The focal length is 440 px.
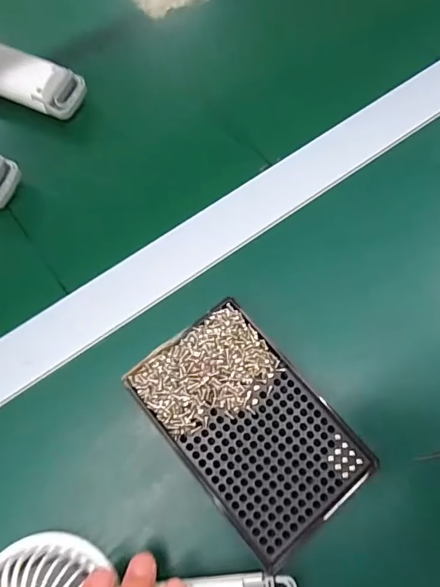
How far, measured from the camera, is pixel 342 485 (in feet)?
0.85

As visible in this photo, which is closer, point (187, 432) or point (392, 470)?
point (187, 432)

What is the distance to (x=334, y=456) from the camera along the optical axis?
264mm

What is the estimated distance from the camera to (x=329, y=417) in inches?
10.70

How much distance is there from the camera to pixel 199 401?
10.68 inches

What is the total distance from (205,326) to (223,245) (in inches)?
2.95

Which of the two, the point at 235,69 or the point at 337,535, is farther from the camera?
the point at 235,69

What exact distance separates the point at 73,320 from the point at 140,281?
0.175 ft

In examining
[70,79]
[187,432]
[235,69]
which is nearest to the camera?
[187,432]

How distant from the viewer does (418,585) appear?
300 mm

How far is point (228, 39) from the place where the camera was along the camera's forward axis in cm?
72.9

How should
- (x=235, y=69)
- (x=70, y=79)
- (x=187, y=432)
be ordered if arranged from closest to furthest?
(x=187, y=432) → (x=70, y=79) → (x=235, y=69)

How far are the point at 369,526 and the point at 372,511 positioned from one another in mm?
11

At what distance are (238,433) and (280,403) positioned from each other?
3.2 centimetres

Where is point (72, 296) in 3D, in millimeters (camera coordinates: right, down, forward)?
(-105, 2, 312)

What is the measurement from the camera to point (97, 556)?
0.25m

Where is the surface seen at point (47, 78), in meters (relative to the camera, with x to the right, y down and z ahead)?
(-0.137, -0.171, 0.346)

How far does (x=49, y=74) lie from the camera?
0.35 metres

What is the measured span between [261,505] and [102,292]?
17.5cm

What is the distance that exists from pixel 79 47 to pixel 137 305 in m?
0.55

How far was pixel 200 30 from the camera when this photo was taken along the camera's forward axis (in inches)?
28.05

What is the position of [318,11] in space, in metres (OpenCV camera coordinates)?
(0.158, -0.451, 0.697)
